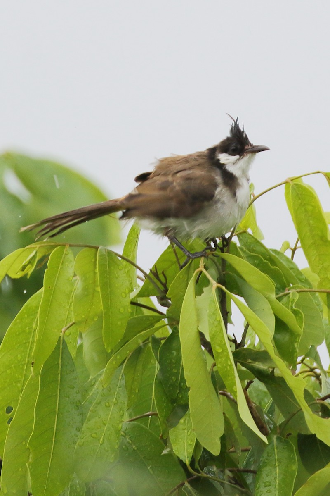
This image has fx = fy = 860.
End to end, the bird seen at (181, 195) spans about twenty-two centimetres.
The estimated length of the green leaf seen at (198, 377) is eleven centimetres.
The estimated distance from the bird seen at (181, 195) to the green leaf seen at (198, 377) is twenty-two centimetres.
